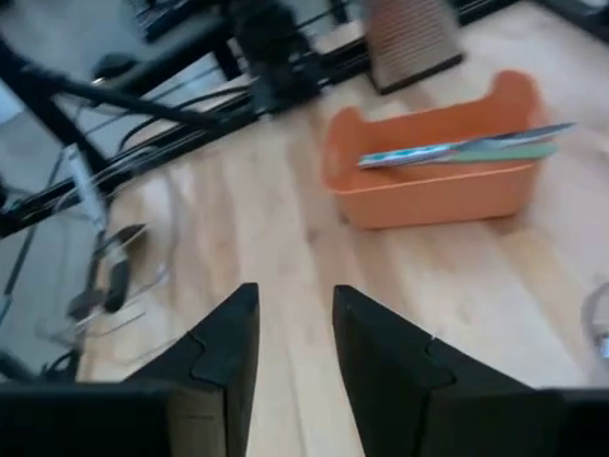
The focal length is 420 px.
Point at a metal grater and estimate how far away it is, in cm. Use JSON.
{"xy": [411, 26], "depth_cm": 54.3}
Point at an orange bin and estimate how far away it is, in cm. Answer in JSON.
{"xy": [448, 192], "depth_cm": 37.6}
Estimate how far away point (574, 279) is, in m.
0.342
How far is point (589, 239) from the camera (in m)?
0.358
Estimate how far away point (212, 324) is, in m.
0.080
